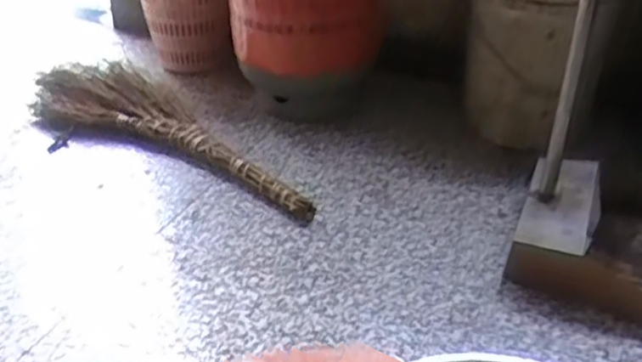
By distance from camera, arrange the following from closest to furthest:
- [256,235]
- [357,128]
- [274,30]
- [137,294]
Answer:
1. [137,294]
2. [256,235]
3. [274,30]
4. [357,128]

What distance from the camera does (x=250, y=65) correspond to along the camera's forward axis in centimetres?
135.6

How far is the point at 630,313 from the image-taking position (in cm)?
92.4

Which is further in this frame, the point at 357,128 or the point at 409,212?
the point at 357,128

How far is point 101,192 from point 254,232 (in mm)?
331

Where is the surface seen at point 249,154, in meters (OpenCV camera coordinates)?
(-0.142, -0.053, 1.283)

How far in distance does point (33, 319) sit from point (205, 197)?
366mm

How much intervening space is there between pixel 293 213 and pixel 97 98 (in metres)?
0.547

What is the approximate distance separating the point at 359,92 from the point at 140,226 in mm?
532

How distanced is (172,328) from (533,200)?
0.582 m

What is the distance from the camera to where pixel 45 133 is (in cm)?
135.8

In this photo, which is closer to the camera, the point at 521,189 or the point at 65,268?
the point at 65,268

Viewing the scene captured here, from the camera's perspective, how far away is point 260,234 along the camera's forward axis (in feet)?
3.564

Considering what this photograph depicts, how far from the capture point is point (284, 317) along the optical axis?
92.9 cm

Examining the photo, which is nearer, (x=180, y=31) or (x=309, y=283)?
(x=309, y=283)

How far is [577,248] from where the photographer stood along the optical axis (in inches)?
38.04

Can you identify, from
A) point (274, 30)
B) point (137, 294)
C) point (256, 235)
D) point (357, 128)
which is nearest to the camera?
point (137, 294)

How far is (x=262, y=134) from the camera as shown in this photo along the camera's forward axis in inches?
53.09

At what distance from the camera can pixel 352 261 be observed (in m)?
1.027

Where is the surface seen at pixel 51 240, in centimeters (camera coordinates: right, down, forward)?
(-44.8, 9.8, 107.6)

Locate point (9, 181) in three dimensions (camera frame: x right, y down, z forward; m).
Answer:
(-0.594, 0.001, 1.235)

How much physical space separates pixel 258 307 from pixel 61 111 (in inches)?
27.87

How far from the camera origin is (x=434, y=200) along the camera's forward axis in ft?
3.871
